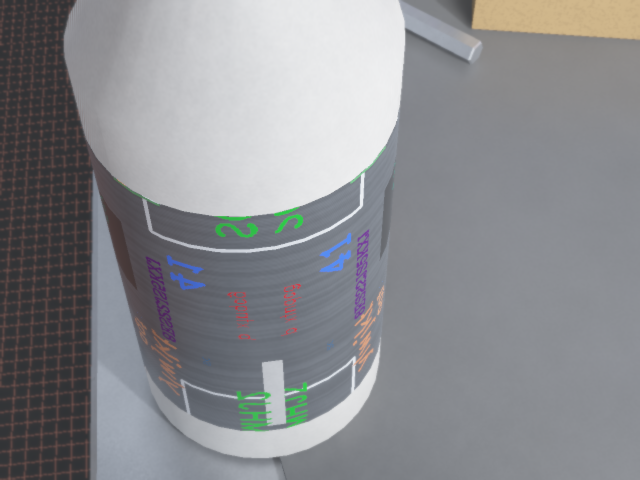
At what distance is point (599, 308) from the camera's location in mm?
304

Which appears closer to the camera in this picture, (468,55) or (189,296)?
(189,296)

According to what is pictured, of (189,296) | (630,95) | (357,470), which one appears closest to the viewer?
(189,296)

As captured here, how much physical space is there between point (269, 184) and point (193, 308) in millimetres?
45

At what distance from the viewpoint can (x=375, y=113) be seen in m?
0.194

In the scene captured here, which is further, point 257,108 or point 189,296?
point 189,296

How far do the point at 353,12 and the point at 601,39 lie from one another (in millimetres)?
208

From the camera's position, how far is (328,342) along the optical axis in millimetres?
241

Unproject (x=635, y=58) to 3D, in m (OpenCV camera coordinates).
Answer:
(0.106, -0.061, 0.364)

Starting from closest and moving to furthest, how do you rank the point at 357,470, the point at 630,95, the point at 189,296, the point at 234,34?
the point at 234,34 < the point at 189,296 < the point at 357,470 < the point at 630,95

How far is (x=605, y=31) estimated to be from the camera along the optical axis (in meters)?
0.367

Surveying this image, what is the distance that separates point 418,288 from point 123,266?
0.338 ft

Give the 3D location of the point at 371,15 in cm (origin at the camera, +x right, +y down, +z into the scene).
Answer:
(0.9, -3.9, 19.0)

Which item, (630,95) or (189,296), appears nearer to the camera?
(189,296)

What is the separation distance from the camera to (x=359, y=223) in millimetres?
215

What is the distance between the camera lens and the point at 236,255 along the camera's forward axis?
0.676 ft

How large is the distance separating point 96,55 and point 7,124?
3.626 ft

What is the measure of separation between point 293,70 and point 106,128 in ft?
0.118

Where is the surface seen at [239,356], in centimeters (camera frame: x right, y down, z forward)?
(-1.8, 2.5, 23.6)

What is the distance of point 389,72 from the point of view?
7.63 inches

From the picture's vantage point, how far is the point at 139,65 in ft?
0.594

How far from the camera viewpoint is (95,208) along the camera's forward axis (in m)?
0.330

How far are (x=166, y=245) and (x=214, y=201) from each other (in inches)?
0.80
